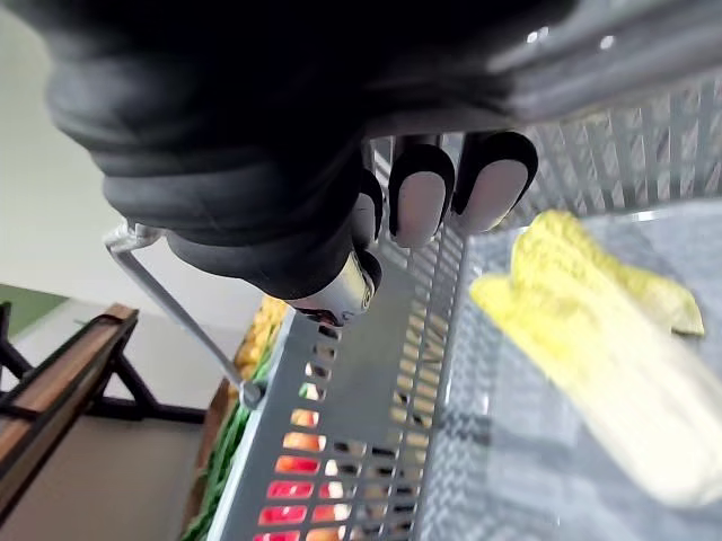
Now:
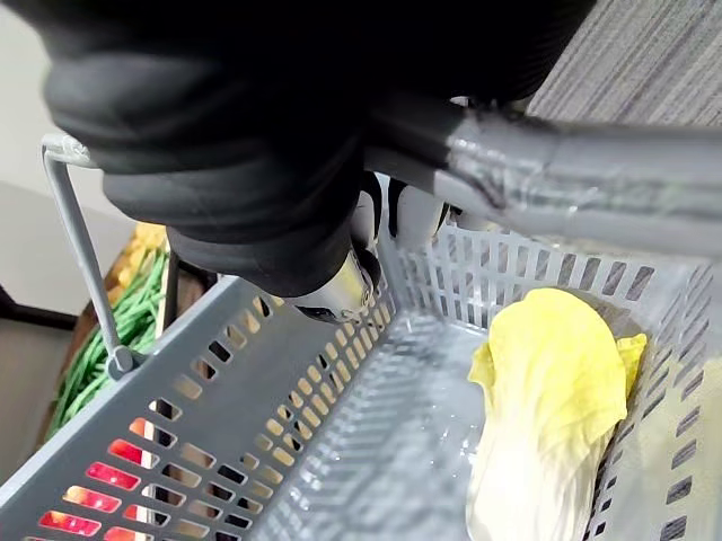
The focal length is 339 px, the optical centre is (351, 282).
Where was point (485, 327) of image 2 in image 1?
hidden
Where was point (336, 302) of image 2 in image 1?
on the gripper
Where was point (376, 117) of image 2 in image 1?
on the gripper
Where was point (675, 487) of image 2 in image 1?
out of view
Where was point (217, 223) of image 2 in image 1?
on the gripper
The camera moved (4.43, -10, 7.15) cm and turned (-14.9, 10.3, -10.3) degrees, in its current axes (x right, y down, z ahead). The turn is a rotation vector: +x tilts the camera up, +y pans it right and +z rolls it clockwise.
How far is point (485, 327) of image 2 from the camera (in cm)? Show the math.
Same point in image 1: hidden, so can't triangulate
Depth by eye ≈ 32.3 cm
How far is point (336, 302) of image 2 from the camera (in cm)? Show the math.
Same point in image 1: it moves with the camera, so can't triangulate
Depth by eye ≈ 9.1 cm
